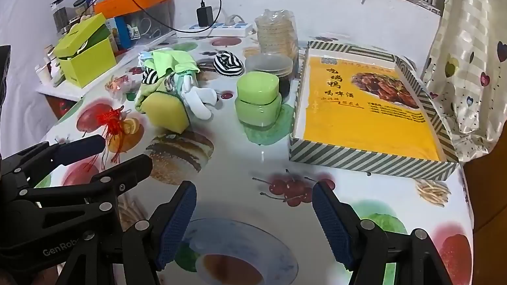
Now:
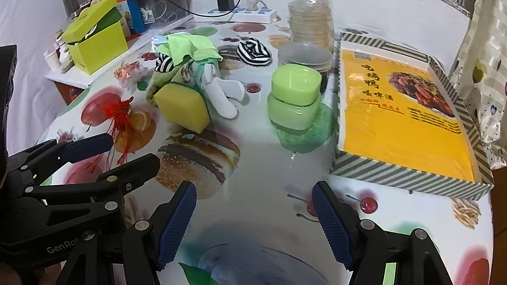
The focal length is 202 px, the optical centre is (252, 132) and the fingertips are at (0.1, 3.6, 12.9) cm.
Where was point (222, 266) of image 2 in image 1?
[198, 238]
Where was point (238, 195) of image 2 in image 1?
[212, 181]
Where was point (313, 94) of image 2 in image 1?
[271, 95]
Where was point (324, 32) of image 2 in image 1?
[286, 42]
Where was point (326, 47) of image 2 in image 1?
[289, 55]
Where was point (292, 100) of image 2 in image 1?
[254, 100]
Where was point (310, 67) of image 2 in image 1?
[270, 73]
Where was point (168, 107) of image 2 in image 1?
[154, 113]
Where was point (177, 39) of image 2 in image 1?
[161, 55]
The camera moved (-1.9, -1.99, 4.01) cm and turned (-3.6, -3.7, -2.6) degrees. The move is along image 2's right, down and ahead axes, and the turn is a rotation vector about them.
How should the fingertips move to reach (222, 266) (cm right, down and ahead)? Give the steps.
Same point in image 1: (198, 238)
Lens distortion: too large to triangulate
Depth ≈ 12.9 cm
Right of the camera ≈ -2.3 cm
Down from the camera ≈ 10.3 cm
From the fingertips = (right, down, depth) - fingertips = (-2.3, 10.3, 12.9) - (0.1, 3.6, 12.9) = (-2.4, 6.7, 0.0) cm
If I closed now, would that point be between the fingertips? no
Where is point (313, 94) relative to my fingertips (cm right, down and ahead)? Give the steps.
Same point in image 1: (271, 95)
Lens distortion: too large to triangulate
Depth ≈ 18.0 cm
Right of the camera ≈ 5.7 cm
Down from the camera ≈ -3.5 cm
From the fingertips = (right, down, depth) - fingertips = (5.7, -3.5, 18.0) - (0.1, 3.6, 12.9) = (5.6, -7.1, 5.1) cm
If I closed now, would that point be between the fingertips? no
